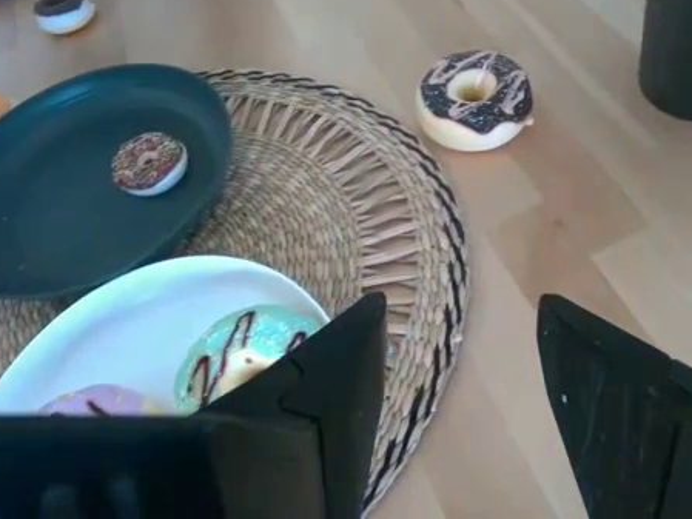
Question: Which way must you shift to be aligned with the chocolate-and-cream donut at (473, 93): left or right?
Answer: right

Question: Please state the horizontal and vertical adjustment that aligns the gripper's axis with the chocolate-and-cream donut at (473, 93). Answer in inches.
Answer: 1.0in to the right, 1.1in up

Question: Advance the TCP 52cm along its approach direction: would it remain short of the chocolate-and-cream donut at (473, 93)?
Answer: no

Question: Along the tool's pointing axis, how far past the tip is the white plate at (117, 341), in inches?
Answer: 5.9in

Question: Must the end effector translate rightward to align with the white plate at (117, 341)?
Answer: no

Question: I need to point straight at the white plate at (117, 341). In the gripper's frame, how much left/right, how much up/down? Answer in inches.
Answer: 7.2in to the left, 3.9in down

